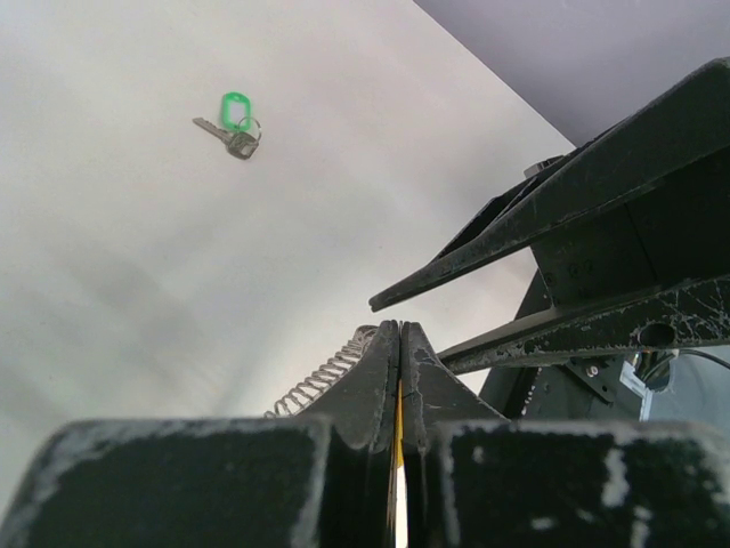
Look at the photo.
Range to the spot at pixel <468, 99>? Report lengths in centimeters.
59.4
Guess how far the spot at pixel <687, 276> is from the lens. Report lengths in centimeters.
14.3
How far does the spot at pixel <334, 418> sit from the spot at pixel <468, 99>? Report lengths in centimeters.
58.2
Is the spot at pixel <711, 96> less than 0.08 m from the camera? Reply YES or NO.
NO
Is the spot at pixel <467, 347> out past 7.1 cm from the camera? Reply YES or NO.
YES
